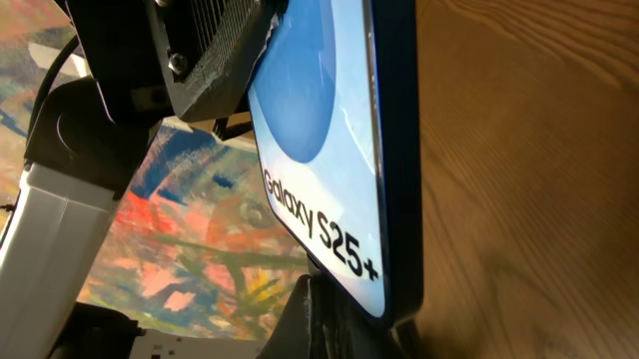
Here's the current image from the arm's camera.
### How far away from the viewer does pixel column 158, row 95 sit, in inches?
5.3 inches

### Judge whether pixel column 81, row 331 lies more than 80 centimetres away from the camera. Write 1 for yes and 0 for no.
0

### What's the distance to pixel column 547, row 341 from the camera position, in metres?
0.308 metres

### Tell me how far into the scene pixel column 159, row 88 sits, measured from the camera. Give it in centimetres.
13.4 centimetres

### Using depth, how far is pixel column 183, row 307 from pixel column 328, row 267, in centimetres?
140.7 centimetres

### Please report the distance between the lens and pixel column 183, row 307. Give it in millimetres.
1285 millimetres

